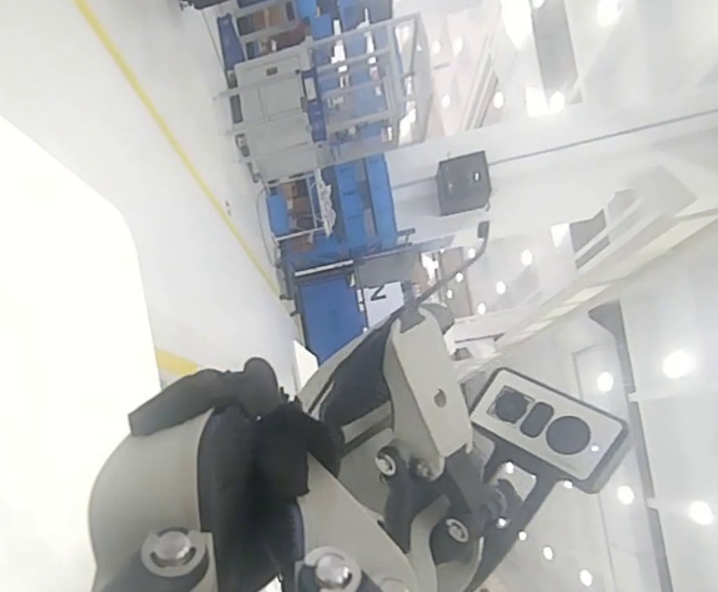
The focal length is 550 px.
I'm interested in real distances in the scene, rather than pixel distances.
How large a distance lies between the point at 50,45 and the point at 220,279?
1900mm

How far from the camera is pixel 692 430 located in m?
5.596

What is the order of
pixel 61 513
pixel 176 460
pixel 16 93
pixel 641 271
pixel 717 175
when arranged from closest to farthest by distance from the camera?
pixel 176 460 < pixel 61 513 < pixel 16 93 < pixel 717 175 < pixel 641 271

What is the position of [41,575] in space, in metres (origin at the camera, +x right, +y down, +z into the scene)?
(-0.238, 0.207, 0.347)

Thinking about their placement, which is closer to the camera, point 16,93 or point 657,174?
point 16,93

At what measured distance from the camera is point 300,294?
18.889 feet

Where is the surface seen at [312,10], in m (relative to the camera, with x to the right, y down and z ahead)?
(-0.491, -2.252, 5.374)

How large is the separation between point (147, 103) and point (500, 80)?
427.5cm

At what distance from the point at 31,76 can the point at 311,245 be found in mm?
3829

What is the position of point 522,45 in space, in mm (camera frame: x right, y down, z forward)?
(1423, -2203, 6393)

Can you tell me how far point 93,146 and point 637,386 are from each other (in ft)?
18.616

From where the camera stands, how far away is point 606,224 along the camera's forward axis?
6.168 metres

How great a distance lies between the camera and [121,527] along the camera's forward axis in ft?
0.319

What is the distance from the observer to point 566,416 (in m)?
0.274

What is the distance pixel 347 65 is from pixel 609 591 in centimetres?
591.2

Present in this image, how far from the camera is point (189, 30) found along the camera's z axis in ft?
14.547

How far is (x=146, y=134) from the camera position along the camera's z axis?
118.69 inches

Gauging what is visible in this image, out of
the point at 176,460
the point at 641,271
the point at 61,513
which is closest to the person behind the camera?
the point at 176,460

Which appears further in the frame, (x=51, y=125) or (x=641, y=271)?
(x=641, y=271)

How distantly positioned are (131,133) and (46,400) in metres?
2.634

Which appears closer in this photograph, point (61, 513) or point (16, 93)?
point (61, 513)

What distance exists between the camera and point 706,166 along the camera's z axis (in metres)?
5.479

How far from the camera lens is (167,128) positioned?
3.369m
